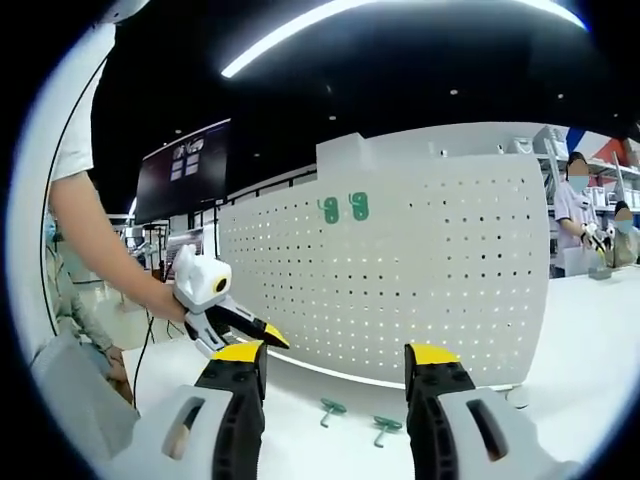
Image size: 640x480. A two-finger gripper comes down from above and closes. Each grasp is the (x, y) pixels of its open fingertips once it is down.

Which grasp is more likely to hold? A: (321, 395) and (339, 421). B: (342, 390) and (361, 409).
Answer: A

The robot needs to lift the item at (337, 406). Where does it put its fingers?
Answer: [[321, 396], [340, 420]]

